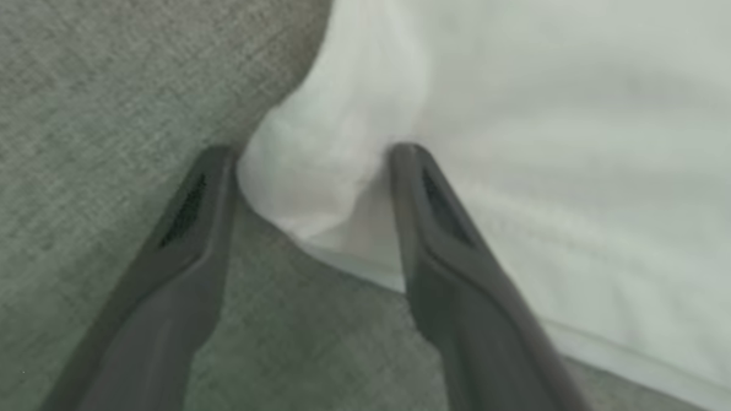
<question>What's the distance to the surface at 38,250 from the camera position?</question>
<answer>The surface at 38,250 sits about 9.0 cm away.</answer>
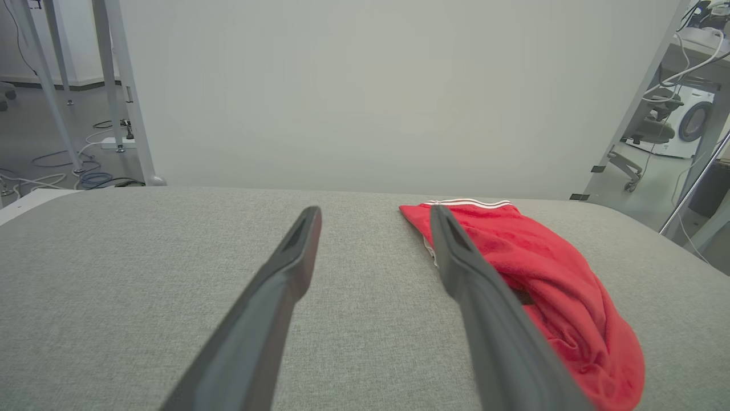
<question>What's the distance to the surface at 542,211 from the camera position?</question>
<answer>The surface at 542,211 sits about 51.5 cm away.</answer>
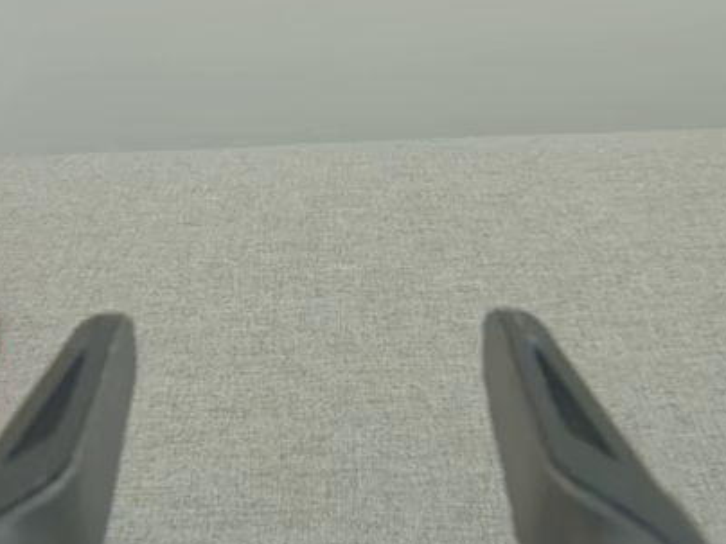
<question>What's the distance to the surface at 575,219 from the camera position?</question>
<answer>The surface at 575,219 sits about 38.8 cm away.</answer>
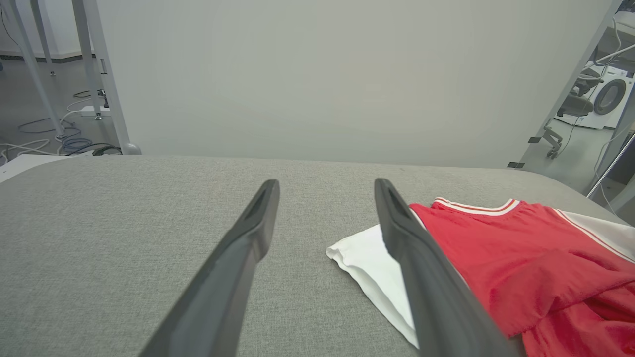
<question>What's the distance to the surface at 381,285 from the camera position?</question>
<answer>The surface at 381,285 sits about 22.1 cm away.</answer>
